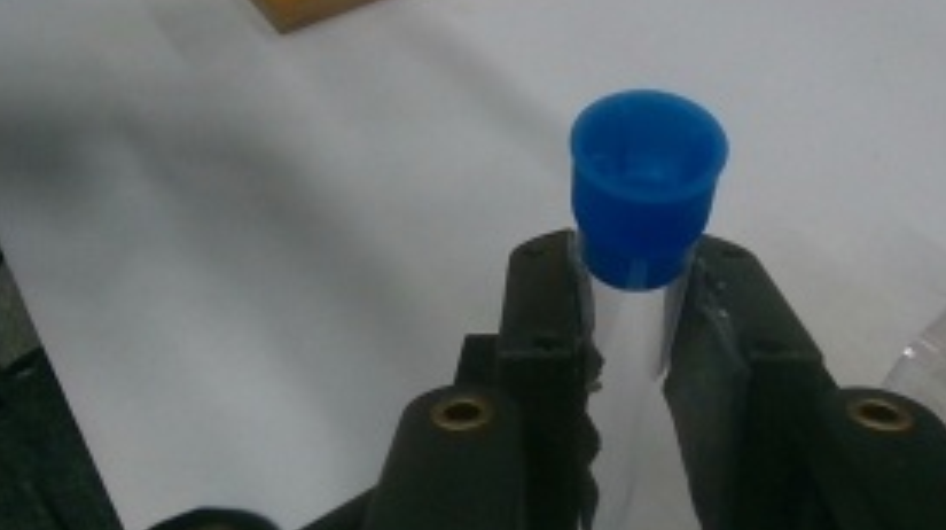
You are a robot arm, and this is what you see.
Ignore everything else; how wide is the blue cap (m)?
0.013
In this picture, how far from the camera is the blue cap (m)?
0.069
